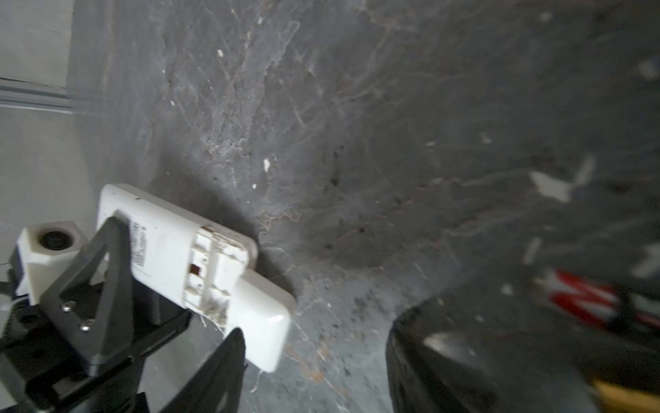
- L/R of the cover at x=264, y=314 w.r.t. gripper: left
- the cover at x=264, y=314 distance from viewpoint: 4.9 inches
